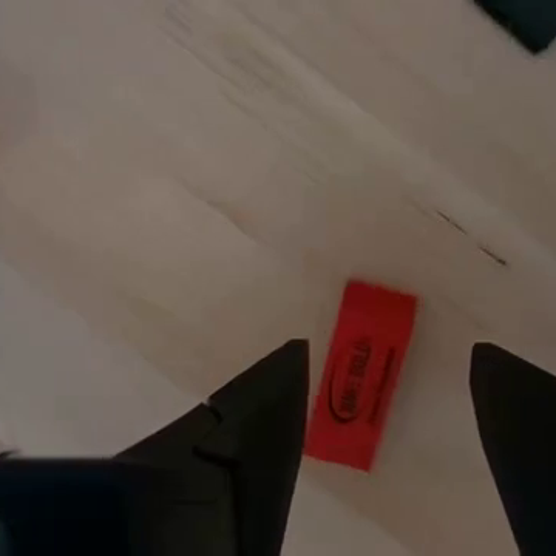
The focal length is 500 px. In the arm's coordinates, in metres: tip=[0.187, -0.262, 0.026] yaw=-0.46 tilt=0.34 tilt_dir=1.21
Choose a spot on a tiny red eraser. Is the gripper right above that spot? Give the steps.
Tiny red eraser: pixel (369, 345)
Going straight down, the gripper lands at: (394, 351)
Error right in the image ≈ -0.007 m
Error up in the image ≈ 0.001 m
Image right, in the arm's axes = (cos(yaw), sin(yaw)) = (cos(-0.46), sin(-0.46)) = (0.896, -0.444)
Image up, in the arm's axes = (-sin(yaw), cos(yaw)) = (0.444, 0.896)
Move = error right · image right + error up · image up = -0.007 · (0.896, -0.444) + 0.001 · (0.444, 0.896) = (-0.006, 0.004) m
Goal = tip + move = (0.187, -0.262) + (-0.006, 0.004) = (0.181, -0.258) m
Distance to move = √((-0.006)² + 0.004²) = 0.007 m
Lined up (within 0.02 m)? 0.007 < 0.02, so yes
